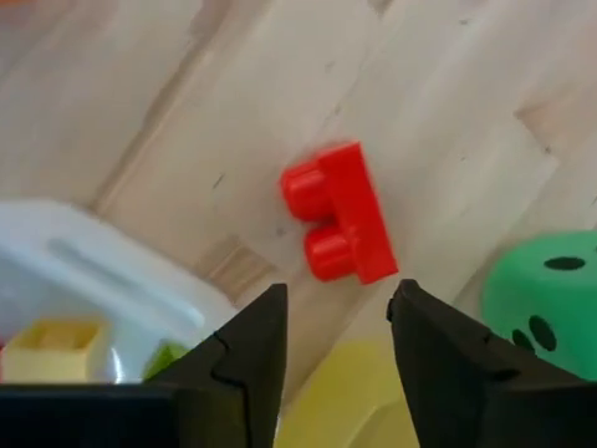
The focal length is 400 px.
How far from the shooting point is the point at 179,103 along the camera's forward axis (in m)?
0.185

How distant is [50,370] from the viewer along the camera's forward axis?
15.8 cm

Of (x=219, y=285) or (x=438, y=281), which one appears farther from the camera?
(x=438, y=281)

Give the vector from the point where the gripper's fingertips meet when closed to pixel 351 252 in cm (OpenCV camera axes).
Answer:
(1.3, -0.7, 7.2)

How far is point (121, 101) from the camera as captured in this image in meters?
0.180

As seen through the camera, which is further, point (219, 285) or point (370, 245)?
point (219, 285)

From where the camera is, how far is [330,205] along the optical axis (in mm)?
180

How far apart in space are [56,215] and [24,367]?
0.062 meters

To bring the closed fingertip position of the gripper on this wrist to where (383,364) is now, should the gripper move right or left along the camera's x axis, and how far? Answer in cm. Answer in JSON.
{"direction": "right", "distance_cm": 3.0}

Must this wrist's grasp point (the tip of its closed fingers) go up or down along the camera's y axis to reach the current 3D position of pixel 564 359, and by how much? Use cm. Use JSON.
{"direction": "down", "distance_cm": 3.9}

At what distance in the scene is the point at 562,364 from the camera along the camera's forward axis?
174 millimetres

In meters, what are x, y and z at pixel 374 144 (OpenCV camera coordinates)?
(0.039, -0.040, 0.205)

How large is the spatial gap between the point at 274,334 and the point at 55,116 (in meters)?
0.157

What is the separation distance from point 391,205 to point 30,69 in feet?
0.582

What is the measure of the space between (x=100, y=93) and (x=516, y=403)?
0.622ft

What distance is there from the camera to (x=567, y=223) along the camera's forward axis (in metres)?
0.234

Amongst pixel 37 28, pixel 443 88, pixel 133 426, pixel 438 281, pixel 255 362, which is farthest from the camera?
pixel 438 281

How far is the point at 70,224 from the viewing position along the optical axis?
0.172m

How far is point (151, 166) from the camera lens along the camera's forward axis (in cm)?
18.8

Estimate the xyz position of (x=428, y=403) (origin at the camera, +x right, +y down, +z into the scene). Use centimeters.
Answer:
(2.6, 3.6, 7.9)

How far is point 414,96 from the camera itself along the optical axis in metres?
0.203

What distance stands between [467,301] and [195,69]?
0.628 ft

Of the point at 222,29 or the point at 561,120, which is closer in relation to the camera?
the point at 222,29

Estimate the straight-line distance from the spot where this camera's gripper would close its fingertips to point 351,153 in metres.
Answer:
0.080

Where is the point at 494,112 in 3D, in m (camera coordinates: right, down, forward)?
(0.104, -0.059, 0.212)

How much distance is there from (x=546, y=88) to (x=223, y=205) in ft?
0.601

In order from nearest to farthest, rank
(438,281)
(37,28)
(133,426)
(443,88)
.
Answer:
(133,426)
(37,28)
(443,88)
(438,281)
